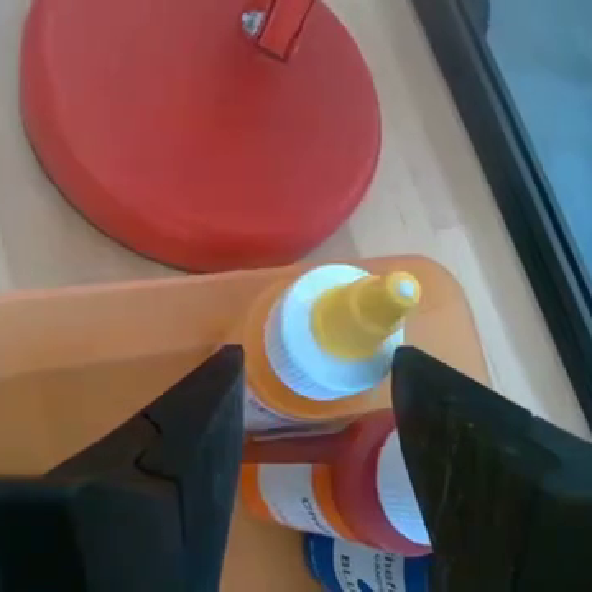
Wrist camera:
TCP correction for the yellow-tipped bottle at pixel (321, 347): left by 0.0 cm, then up by 0.8 cm
